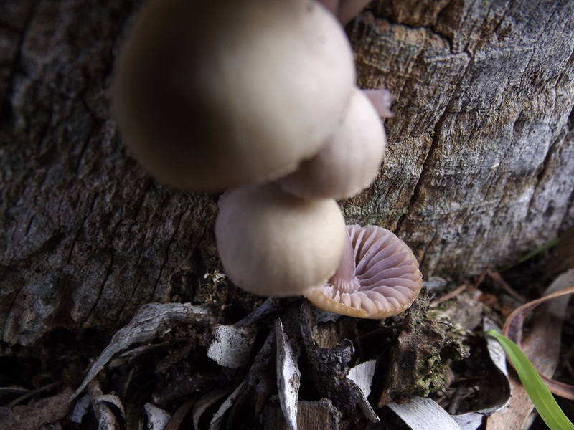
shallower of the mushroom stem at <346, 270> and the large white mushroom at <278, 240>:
the large white mushroom
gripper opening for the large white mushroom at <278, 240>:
18 millimetres
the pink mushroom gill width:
19 millimetres
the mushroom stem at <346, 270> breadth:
3 millimetres
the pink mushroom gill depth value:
124 millimetres
